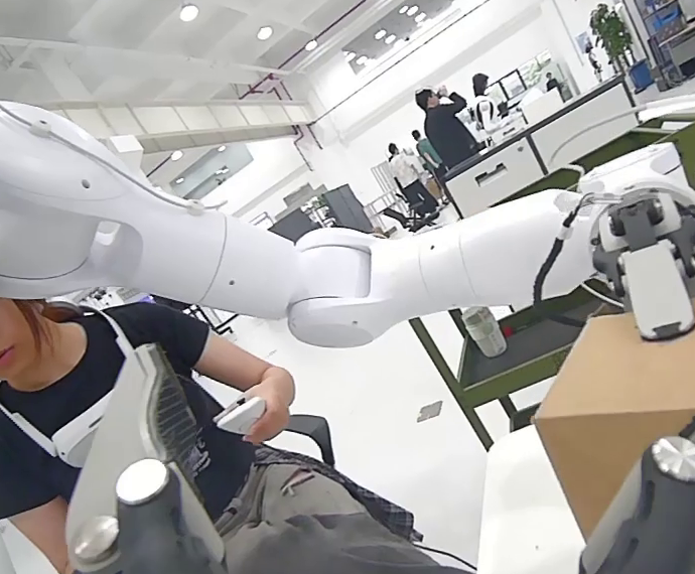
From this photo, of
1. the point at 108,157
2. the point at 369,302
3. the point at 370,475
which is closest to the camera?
the point at 108,157

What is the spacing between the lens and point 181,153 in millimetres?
6238

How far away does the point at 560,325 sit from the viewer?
45.14 inches

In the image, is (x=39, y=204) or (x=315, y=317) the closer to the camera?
(x=39, y=204)

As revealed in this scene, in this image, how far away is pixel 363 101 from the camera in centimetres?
625.4

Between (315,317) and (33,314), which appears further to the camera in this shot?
(33,314)

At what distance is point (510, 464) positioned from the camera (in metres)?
0.565

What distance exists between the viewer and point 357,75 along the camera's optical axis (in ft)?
21.044

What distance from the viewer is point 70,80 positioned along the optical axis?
17.588 feet

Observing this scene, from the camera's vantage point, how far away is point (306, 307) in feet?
1.589

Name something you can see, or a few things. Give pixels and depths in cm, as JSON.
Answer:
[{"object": "carton", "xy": [630, 407], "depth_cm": 14.3}, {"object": "green cart", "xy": [550, 348], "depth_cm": 107.0}]

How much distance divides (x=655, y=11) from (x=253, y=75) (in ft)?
15.605

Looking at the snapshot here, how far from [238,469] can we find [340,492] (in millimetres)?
202

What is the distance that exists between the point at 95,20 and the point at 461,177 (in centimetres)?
480.0

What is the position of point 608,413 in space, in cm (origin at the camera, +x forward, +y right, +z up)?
(14.6, 8.5, -4.2)

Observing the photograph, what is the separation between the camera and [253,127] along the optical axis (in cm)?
641.7

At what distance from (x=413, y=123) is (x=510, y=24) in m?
1.703

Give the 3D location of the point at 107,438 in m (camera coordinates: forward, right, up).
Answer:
(0.100, -0.047, -0.030)
